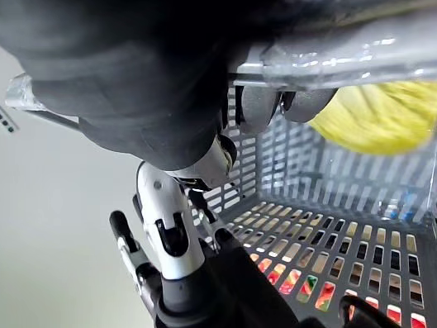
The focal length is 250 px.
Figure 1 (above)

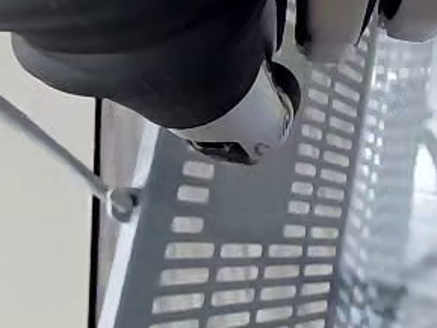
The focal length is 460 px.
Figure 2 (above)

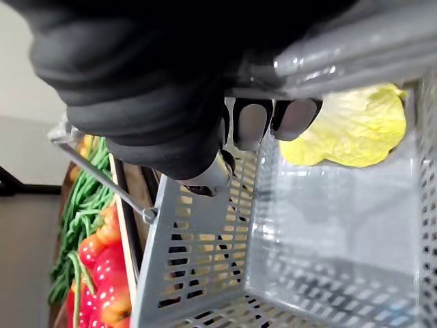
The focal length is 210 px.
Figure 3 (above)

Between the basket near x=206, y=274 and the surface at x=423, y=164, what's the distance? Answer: 26.4 centimeters
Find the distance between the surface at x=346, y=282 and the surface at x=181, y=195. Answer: 21.2 centimeters
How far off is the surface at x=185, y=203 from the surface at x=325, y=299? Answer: 20.1 centimeters
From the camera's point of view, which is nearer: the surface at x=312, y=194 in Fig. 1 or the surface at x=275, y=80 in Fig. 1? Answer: the surface at x=275, y=80 in Fig. 1
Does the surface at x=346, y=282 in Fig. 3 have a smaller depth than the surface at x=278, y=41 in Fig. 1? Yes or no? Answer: no
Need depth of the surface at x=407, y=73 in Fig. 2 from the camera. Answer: 32.0 centimeters
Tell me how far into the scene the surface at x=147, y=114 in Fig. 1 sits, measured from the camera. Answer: 6.3 centimeters
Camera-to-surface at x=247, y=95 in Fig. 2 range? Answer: 8.6 centimeters
